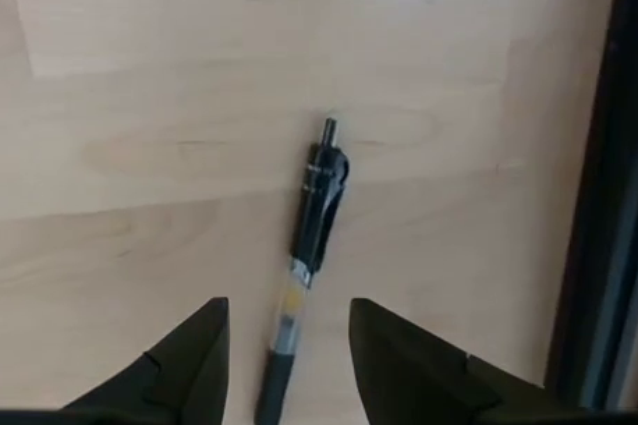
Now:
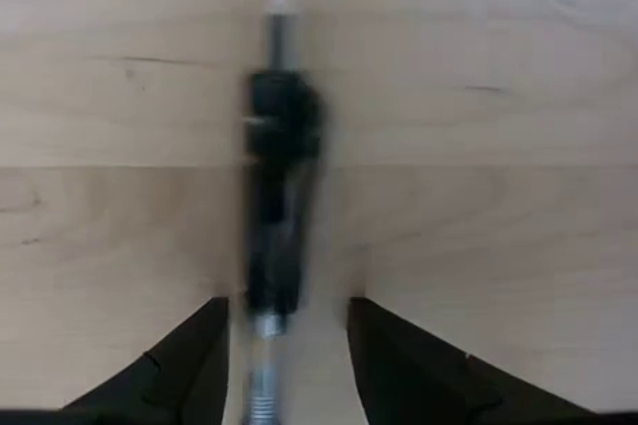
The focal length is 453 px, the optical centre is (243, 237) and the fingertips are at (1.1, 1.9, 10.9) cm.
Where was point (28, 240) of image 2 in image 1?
[122, 253]
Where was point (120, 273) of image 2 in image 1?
[179, 268]
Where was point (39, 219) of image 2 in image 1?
[128, 239]
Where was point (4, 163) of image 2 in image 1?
[109, 208]
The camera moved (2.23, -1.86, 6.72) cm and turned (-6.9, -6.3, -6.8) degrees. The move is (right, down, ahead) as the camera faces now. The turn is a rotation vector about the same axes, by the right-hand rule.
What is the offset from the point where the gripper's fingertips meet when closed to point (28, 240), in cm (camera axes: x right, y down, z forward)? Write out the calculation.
Match in image 1: (122, 253)
Lens distortion: small
Corrected for the turn = (122, 253) rotated by (6.9, 6.3, 6.8) degrees = (176, 187)
Parallax in x = 176 - 28 = 148 px
Pixels from centre = 176 - 243 = -67 px
Depth = (focal length * move right - pixels from centre * move ahead) / parallax = (453 * 2.23 - (-67) * 6.72) / 148 = (1010.19 - (-450.24)) / 148 = 1460.43 / 148 = 9.9 cm
Right of the camera = (x - centre x) * depth / focal length = (28 - 243) * 9.9 / 453 = -4.7 cm
Down from the camera = (y - centre y) * depth / focal length = (240 - 237) * 9.9 / 453 = 0.1 cm
From the fingertips = (right, down, depth) - fingertips = (-4.7, 0.1, 9.9) - (1.1, 1.9, 10.9) = (-5.8, -1.8, -1.0) cm
Is that point where the fingertips would close? no
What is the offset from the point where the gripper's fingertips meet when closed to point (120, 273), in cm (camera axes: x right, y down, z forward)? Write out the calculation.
Match in image 1: (179, 268)
Lens distortion: small
Corrected for the turn = (179, 268) rotated by (6.9, 6.3, 6.8) degrees = (229, 209)
Parallax in x = 229 - 120 = 109 px
Pixels from centre = 229 - 243 = -14 px
Depth = (focal length * move right - pixels from centre * move ahead) / parallax = (453 * 2.23 - (-14) * 6.72) / 109 = (1010.19 - (-94.08)) / 109 = 1104.27 / 109 = 10.1 cm
Right of the camera = (x - centre x) * depth / focal length = (120 - 243) * 10.1 / 453 = -2.7 cm
Down from the camera = (y - centre y) * depth / focal length = (273 - 237) * 10.1 / 453 = 0.8 cm
From the fingertips = (right, down, depth) - fingertips = (-2.7, 0.8, 10.1) - (1.1, 1.9, 10.9) = (-3.8, -1.1, -0.8) cm
Is that point where the fingertips would close? maybe
